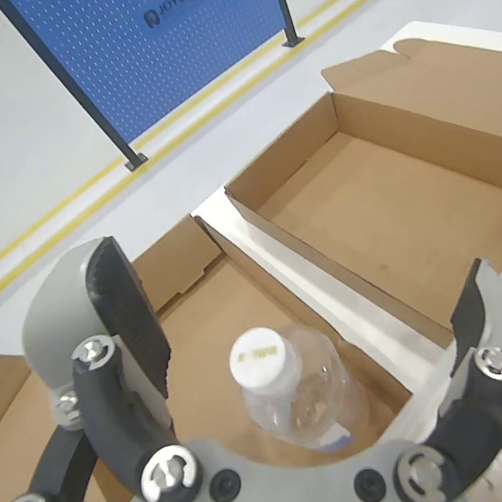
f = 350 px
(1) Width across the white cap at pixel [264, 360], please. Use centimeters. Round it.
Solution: The white cap at pixel [264, 360]: about 3cm.
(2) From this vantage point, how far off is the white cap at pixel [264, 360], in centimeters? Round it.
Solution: Around 16cm.
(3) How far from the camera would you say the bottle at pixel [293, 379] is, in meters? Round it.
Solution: Around 0.17m.
